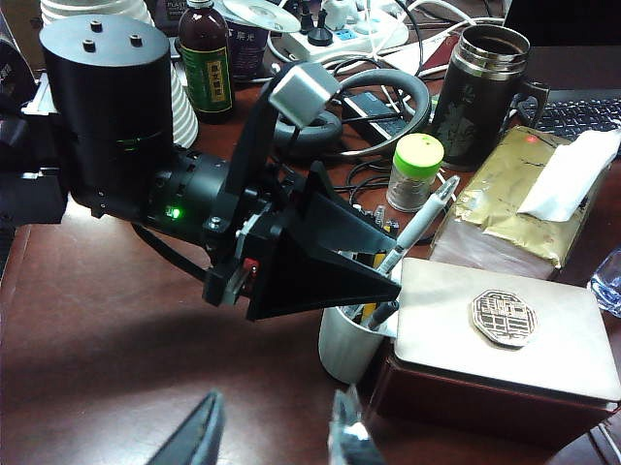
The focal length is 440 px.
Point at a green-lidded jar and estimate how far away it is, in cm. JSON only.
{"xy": [419, 152], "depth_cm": 46.6}
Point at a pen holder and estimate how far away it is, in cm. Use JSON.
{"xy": [347, 346], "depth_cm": 32.3}
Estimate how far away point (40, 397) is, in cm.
35.4
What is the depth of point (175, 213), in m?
0.259
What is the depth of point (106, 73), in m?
0.206
